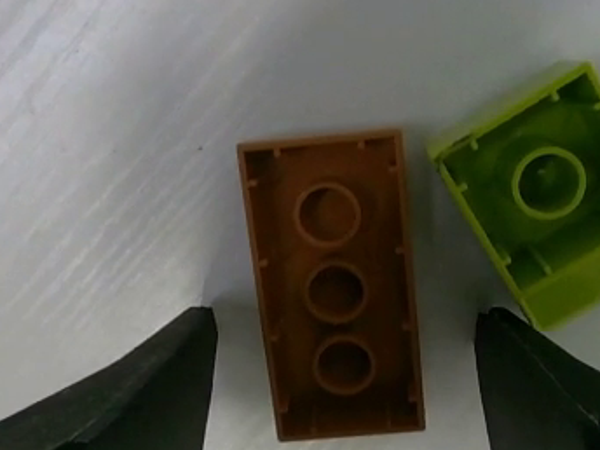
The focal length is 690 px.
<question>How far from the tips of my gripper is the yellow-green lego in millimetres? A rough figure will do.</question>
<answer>54 millimetres</answer>
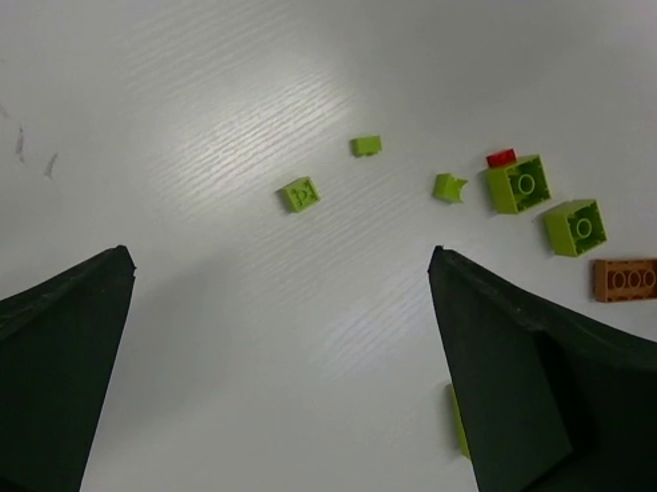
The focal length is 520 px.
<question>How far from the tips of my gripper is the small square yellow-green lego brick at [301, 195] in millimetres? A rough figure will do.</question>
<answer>155 millimetres</answer>
